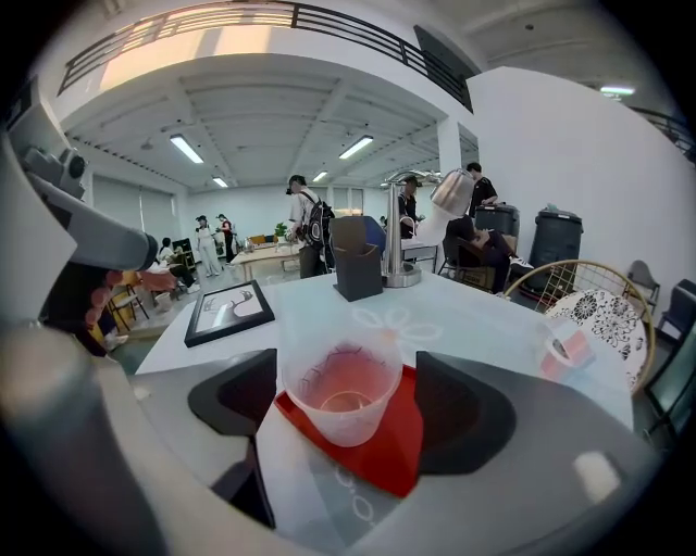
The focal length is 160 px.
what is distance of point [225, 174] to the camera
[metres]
3.508 metres.
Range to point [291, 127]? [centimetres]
222.2 centimetres.
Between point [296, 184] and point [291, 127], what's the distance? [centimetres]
177.7 centimetres.
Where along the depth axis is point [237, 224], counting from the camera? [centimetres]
461.6 centimetres.
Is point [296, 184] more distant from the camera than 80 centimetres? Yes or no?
Yes.
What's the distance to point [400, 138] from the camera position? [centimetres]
277.2 centimetres.
